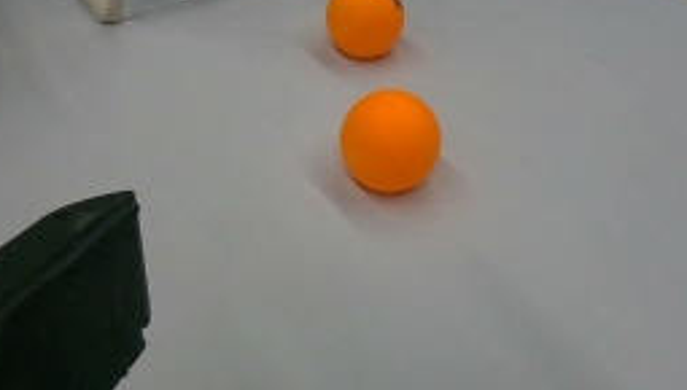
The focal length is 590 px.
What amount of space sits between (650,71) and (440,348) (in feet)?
0.735

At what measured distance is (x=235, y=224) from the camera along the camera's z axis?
219 millimetres

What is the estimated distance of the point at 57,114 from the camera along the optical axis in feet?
0.837

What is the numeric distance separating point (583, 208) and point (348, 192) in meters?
0.098

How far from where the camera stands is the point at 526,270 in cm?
21.4

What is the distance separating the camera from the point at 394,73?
0.295 meters

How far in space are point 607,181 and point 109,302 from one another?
22.8cm

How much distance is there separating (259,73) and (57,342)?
0.232 m

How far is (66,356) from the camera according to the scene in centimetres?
6.8

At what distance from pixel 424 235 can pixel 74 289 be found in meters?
0.165

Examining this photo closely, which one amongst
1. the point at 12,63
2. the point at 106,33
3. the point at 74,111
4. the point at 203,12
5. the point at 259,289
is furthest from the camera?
the point at 203,12

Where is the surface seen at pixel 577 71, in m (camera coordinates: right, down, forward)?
(0.128, -0.068, 0.311)

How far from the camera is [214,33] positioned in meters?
0.308

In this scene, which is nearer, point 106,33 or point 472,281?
point 472,281

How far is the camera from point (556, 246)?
222 millimetres

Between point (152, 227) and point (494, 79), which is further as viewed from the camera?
point (494, 79)

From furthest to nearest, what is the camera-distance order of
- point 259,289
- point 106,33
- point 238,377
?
point 106,33, point 259,289, point 238,377

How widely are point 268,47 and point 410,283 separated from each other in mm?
158

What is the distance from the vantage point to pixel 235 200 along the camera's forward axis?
0.748 ft

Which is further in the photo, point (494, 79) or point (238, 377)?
point (494, 79)

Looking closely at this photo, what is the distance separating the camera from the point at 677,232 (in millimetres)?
232

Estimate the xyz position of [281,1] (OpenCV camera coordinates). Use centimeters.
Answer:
(-3.5, -11.2, 33.8)

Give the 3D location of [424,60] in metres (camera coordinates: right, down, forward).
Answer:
(0.043, -0.071, 0.306)
